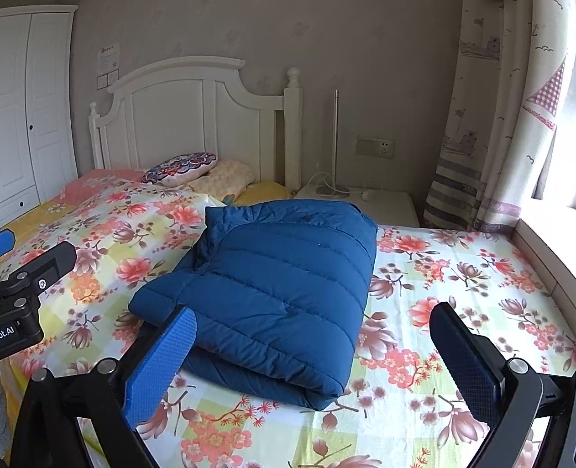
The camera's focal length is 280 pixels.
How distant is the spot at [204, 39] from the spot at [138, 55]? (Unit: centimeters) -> 52 centimeters.
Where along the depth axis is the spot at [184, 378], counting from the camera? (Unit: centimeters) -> 31 centimeters.
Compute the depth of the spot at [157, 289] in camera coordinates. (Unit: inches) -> 13 inches.
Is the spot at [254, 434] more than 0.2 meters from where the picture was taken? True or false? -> True.
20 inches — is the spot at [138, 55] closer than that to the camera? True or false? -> False.
